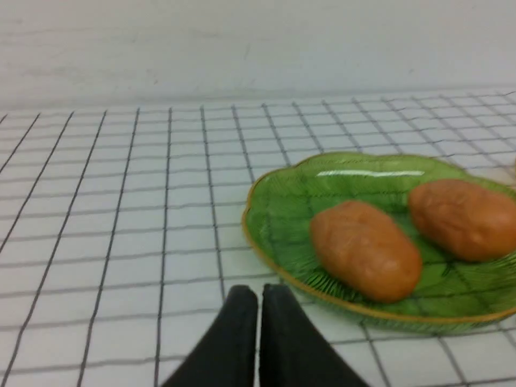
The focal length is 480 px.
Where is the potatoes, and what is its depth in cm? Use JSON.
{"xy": [366, 249], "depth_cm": 33.8}
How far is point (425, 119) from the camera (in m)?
0.69
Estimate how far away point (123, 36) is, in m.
0.69
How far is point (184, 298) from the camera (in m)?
0.37
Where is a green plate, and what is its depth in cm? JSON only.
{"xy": [280, 204], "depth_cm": 46.2}
